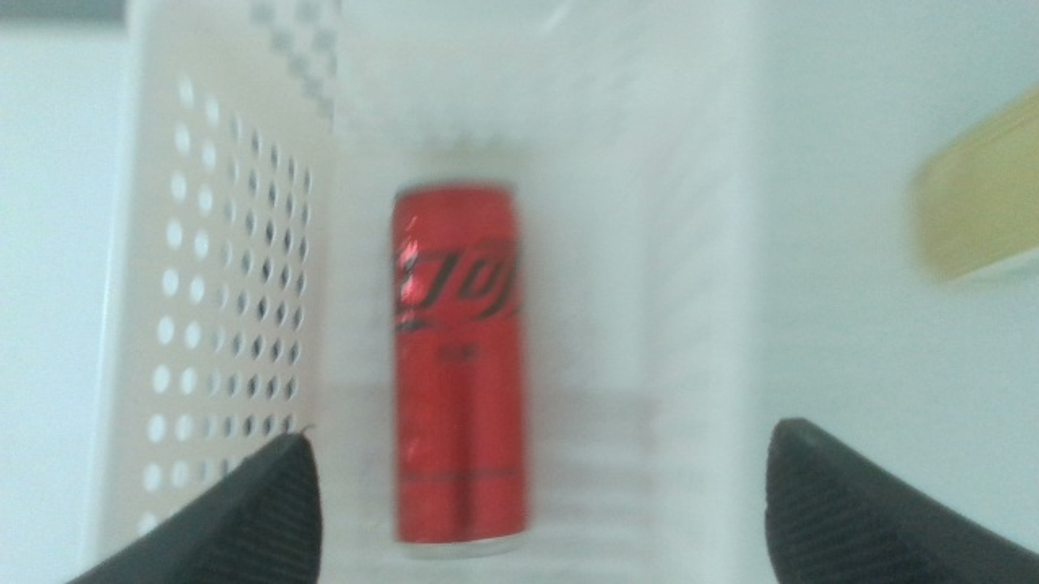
Estimate the distance that separates the white basket at (211,325) and the red can at (460,365).
8.4 centimeters.
To pick up the red can, how wide is it across?
4.7 centimeters.
Roughly how long would you say the red can is?
13.0 centimeters.
